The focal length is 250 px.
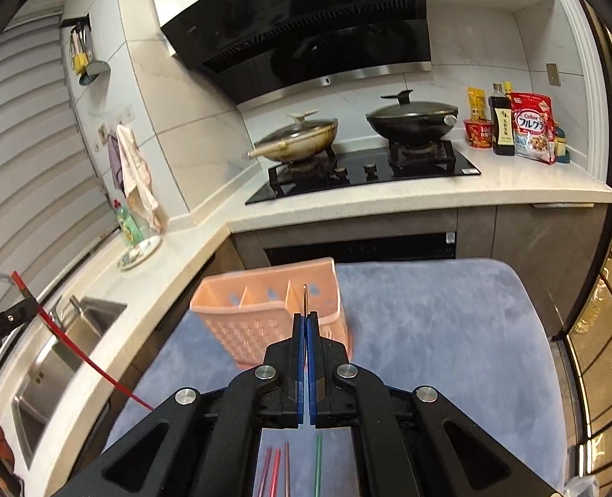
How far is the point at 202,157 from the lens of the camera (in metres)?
0.877

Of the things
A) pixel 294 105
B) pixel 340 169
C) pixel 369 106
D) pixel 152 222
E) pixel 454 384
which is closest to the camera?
pixel 454 384

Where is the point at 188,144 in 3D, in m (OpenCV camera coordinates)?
(-0.425, -0.384, 0.807)

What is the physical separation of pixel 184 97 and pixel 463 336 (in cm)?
109.4

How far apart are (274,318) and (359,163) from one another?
2.477 ft

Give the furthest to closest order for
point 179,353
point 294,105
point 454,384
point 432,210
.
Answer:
1. point 294,105
2. point 432,210
3. point 179,353
4. point 454,384

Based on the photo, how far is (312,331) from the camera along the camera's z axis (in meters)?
0.102

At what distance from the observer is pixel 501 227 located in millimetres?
552

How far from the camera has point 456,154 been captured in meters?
0.730

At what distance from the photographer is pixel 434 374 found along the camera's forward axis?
0.905 ft

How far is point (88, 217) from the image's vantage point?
2.592 feet

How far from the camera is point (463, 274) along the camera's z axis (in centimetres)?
40.1

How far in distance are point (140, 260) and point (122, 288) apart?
13.6 cm

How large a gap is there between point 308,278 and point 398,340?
0.166 meters

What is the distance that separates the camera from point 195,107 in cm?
82.8

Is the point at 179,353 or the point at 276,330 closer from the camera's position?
the point at 276,330

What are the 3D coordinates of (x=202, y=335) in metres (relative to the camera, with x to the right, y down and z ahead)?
(-0.206, 0.172, 0.456)

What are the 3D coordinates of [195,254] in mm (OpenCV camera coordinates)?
(-301, 15, 648)

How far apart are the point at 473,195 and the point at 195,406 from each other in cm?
67.1

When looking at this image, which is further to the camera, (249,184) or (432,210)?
(249,184)

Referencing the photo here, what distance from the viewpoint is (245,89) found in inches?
37.70

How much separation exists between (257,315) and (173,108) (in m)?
0.840

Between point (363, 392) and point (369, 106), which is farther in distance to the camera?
point (369, 106)
